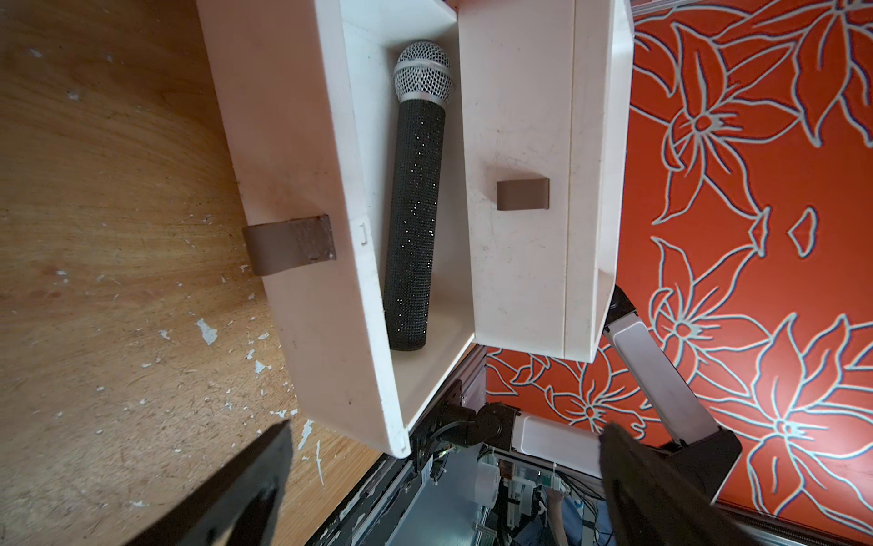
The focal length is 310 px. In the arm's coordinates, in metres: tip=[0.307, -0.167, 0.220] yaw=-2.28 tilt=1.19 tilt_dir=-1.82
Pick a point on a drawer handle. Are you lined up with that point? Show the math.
Drawer handle: pixel (519, 194)
Going straight down, the gripper lands at: (124, 352)
Offset right in the picture: about 0.142 m
Offset up in the picture: about 0.093 m
Picture right, in the arm's axes = (cos(yaw), sin(yaw)) = (cos(-2.28), sin(-2.28)) = (-0.651, -0.759)
Picture up, in the arm's axes = (-sin(yaw), cos(yaw)) = (0.759, -0.651)
Move = offset right * picture right + offset up * picture up = 0.142 * (-0.651, -0.759) + 0.093 * (0.759, -0.651) = (-0.022, -0.168) m
Goal = tip + move = (0.307, -0.167) + (-0.022, -0.168) = (0.285, -0.335) m
Distance to move = sqrt((-0.022)^2 + (-0.168)^2) = 0.169 m
Lined up (within 0.02 m)? 0.169 >= 0.02, so no
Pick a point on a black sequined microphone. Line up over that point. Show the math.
Black sequined microphone: pixel (423, 78)
Going straight down, the gripper lands at: (124, 352)
Offset right in the picture: about 0.128 m
Offset up in the picture: about 0.178 m
Picture right, in the arm's axes = (cos(yaw), sin(yaw)) = (cos(-2.28), sin(-2.28)) = (-0.651, -0.759)
Picture up, in the arm's axes = (-sin(yaw), cos(yaw)) = (0.759, -0.651)
Move = offset right * picture right + offset up * picture up = 0.128 * (-0.651, -0.759) + 0.178 * (0.759, -0.651) = (0.052, -0.213) m
Goal = tip + move = (0.307, -0.167) + (0.052, -0.213) = (0.359, -0.380) m
Distance to move = sqrt(0.052^2 + (-0.213)^2) = 0.219 m
Lined up to begin with (within 0.02 m)? 0.219 >= 0.02, so no
